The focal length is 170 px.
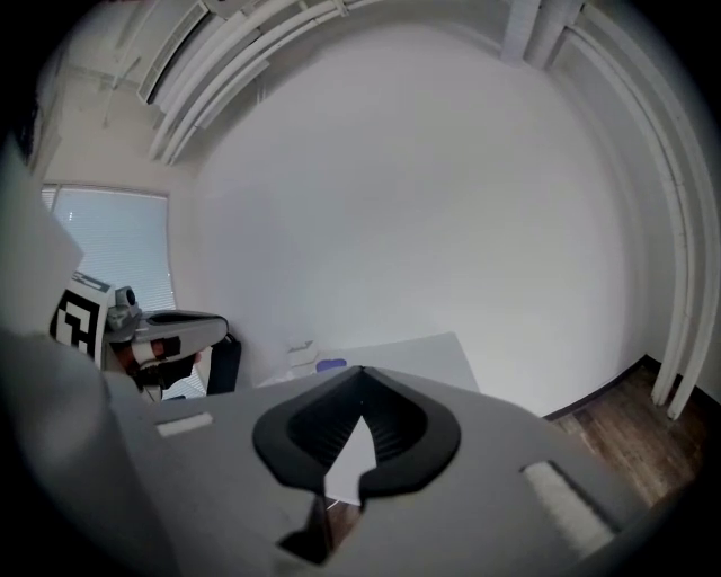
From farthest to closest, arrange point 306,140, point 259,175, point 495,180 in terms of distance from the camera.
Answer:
point 259,175, point 306,140, point 495,180

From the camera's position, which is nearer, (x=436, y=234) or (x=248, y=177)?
(x=436, y=234)

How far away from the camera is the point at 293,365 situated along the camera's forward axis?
695 mm

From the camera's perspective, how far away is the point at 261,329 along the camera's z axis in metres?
0.91

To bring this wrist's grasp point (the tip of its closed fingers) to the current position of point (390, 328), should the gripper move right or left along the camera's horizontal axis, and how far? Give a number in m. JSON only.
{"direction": "right", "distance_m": 0.113}

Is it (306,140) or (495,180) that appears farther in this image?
(306,140)

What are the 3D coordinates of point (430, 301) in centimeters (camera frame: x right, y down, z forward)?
(25.3, 5.7, 62.1)

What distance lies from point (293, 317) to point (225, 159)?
136.8 cm

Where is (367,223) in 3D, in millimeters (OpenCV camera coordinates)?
(13, -254, 659)

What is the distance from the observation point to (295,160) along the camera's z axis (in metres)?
0.73

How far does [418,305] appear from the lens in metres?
0.64

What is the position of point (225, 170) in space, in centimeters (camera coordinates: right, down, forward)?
(-105.6, -88.4, 92.3)

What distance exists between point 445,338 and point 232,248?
4.256 ft

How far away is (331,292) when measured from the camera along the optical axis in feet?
2.45

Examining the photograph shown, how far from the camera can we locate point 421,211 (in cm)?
58.9

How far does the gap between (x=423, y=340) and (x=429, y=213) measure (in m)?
0.48

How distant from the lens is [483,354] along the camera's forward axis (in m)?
0.57

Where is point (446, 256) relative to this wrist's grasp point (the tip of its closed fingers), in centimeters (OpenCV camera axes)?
(30.9, -16.4, 47.6)

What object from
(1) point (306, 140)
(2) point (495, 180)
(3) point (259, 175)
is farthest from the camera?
(3) point (259, 175)

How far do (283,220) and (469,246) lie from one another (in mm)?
853

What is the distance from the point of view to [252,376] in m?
0.98

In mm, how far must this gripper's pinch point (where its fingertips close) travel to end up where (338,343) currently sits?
703

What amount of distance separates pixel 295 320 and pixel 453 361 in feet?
2.38

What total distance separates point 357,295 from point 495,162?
77.9 cm

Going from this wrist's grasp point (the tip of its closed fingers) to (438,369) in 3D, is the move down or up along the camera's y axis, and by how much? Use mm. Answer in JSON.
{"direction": "down", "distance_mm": 173}

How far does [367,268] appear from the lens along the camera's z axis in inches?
26.85
